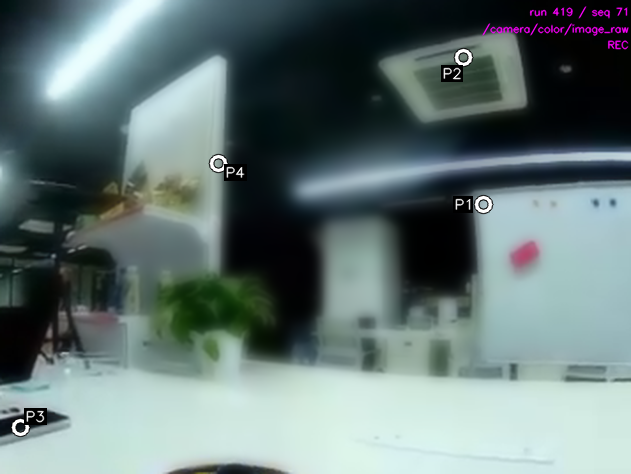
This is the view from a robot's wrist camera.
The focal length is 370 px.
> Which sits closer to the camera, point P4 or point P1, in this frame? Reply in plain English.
Pretty sure it's point P1.
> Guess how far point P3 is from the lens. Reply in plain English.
I'd say 0.34 m.
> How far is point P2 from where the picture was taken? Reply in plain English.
Close to 2.11 m.
